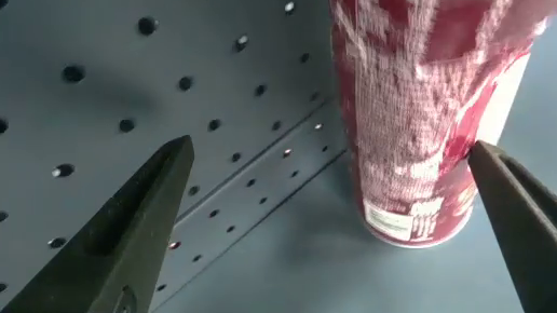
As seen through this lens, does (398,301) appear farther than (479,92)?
Yes

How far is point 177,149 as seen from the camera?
0.118 metres

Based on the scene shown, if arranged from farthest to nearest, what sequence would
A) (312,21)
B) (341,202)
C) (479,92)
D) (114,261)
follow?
(341,202)
(312,21)
(479,92)
(114,261)

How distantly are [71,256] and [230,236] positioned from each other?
131 millimetres

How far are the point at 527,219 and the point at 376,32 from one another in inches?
2.51

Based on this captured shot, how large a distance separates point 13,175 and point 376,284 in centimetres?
16.1

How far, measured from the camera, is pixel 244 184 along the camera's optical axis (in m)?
0.186

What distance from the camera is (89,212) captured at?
0.139 metres

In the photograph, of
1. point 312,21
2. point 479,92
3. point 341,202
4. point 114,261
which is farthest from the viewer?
point 341,202

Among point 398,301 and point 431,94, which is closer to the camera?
point 431,94

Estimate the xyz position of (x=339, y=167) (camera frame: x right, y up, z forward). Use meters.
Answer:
(0.040, -0.007, 0.224)

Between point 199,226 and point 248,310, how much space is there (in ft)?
0.175

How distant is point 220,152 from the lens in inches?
6.43

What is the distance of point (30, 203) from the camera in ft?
0.401

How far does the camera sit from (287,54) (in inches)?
6.01

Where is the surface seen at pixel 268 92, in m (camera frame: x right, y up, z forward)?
(-0.004, 0.028, 0.159)

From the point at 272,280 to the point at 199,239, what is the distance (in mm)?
46

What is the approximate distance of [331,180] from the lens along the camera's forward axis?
8.66 inches

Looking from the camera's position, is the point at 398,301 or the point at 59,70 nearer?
the point at 59,70

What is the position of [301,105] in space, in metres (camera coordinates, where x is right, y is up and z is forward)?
(0.012, 0.026, 0.177)

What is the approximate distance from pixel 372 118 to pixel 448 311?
0.115m

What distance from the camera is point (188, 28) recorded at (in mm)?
120

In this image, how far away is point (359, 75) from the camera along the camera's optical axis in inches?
4.21
